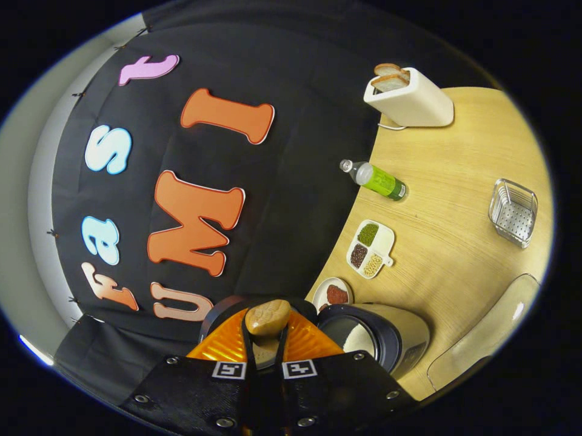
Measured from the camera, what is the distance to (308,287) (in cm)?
82.5

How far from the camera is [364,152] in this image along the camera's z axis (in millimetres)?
651

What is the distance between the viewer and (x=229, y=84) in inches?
18.36

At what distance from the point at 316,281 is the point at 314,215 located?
0.329 m

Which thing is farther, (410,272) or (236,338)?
(410,272)

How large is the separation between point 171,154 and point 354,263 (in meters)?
0.704

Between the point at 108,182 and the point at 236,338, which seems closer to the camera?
the point at 236,338

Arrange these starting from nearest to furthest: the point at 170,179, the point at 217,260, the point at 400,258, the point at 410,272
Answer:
the point at 410,272 → the point at 400,258 → the point at 170,179 → the point at 217,260

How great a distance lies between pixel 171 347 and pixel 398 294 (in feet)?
4.186

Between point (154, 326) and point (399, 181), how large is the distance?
1328mm

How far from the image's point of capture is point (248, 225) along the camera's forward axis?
65.6 cm

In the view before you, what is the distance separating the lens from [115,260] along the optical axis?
55.7 cm

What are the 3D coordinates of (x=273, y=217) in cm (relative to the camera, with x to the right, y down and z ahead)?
(-5.9, -0.1, 66.7)

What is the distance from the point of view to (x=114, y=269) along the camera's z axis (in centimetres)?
57.0

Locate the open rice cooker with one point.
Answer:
(377, 340)

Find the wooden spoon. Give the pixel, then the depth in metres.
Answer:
(267,318), 0.102 metres

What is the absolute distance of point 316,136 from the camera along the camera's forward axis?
0.597 meters

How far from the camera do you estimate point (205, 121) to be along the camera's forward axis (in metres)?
0.496

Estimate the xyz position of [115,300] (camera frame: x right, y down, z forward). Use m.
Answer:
(-0.910, 0.507, 0.617)
